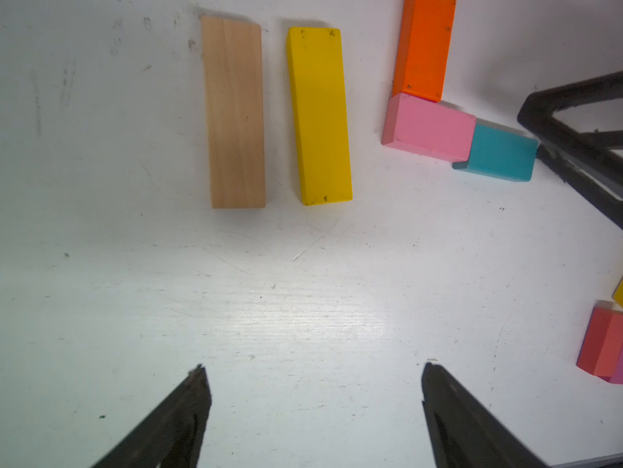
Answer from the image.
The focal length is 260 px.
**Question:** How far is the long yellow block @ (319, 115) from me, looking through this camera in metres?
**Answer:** 0.148 m

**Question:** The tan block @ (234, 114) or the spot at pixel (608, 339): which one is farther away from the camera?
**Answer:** the spot at pixel (608, 339)

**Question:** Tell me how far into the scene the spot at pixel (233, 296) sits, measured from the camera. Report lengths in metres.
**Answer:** 0.164 m

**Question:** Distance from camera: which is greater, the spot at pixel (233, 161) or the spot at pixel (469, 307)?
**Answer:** the spot at pixel (469, 307)

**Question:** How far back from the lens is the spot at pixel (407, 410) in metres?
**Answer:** 0.209 m

